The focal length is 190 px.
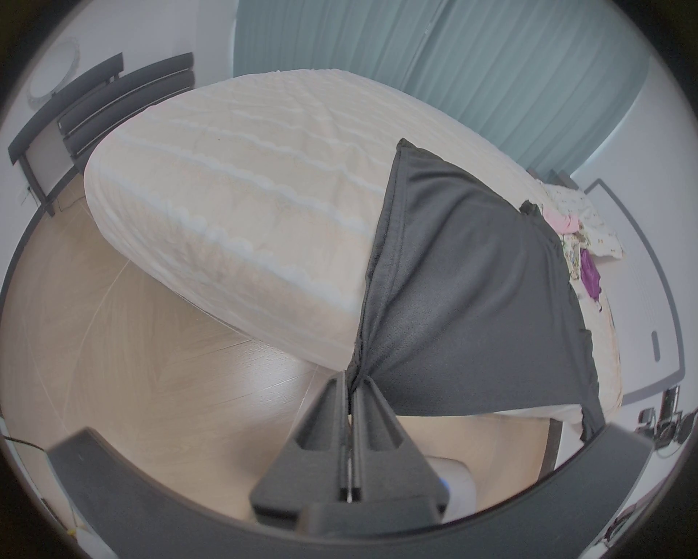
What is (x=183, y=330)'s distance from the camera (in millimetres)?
449

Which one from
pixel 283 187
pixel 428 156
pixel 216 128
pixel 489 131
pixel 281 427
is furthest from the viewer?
pixel 489 131

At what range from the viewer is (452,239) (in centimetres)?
20.6

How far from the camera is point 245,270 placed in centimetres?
16.2

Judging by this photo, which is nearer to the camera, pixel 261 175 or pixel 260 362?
pixel 261 175

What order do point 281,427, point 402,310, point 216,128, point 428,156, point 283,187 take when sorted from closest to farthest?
point 402,310 < point 283,187 < point 216,128 < point 428,156 < point 281,427

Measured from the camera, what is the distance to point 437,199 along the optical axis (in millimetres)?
224

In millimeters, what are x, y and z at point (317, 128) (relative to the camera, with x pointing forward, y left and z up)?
(270, 54, 260)

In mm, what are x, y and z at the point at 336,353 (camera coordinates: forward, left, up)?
(224, 14, -91)

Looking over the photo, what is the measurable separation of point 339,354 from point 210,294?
193mm

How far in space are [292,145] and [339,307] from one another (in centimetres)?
23.9

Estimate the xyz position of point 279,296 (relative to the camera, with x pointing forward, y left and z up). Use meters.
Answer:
(0.169, 0.064, -0.016)

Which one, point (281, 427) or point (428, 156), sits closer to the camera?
point (428, 156)

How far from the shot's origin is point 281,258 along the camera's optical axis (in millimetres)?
157

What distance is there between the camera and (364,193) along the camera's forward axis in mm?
215

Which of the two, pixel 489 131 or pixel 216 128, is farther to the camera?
pixel 489 131

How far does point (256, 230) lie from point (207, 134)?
0.741ft

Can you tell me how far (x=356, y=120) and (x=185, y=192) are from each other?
365mm

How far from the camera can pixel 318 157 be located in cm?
22.8

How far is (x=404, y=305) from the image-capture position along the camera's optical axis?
16.3cm

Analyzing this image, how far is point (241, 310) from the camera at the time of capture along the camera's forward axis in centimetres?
22.5

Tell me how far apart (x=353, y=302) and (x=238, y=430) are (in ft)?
1.747

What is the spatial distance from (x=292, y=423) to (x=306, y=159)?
59.4 cm
